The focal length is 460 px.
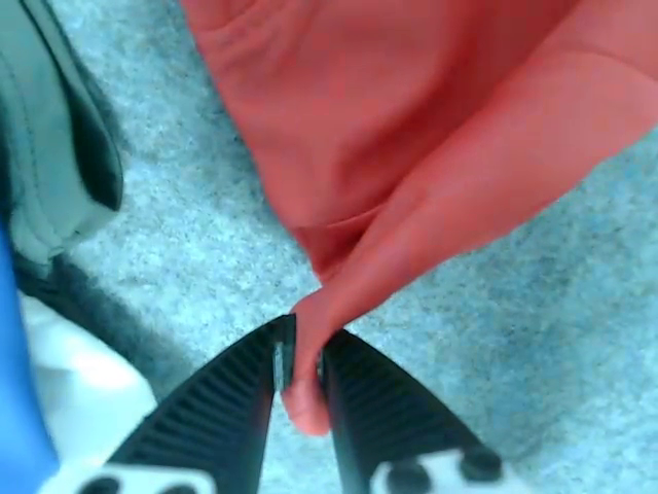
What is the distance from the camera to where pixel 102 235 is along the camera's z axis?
141 millimetres

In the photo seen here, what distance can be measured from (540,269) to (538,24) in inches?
3.01

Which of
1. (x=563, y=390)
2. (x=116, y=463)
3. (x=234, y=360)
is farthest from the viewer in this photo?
(x=563, y=390)

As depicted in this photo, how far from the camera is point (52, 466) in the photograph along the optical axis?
12.4cm

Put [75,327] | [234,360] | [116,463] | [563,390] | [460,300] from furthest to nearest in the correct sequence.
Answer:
[563,390] → [460,300] → [75,327] → [234,360] → [116,463]

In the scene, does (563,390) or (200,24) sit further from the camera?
(563,390)

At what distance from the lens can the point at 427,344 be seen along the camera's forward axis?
167 mm

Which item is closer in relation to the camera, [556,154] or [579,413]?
[556,154]

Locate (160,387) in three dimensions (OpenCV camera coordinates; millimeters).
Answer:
(-60, 51, 168)

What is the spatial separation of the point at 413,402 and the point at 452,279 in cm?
6.9

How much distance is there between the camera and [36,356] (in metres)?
0.130

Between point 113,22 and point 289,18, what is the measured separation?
4.4cm

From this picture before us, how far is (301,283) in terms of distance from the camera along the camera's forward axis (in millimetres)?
152

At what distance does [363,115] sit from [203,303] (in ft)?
0.264

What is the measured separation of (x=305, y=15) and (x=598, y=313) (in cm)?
13.9

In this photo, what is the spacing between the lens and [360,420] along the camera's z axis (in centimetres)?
9.2

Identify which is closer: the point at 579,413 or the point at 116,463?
the point at 116,463

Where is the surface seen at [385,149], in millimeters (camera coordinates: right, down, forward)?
(15, -26, 125)

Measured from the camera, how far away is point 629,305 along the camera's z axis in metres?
0.164

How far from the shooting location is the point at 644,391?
0.600 feet

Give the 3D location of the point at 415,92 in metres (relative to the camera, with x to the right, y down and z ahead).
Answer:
(0.023, -0.040, 0.119)

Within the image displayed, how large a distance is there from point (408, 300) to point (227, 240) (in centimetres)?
6.3

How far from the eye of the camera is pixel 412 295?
157mm
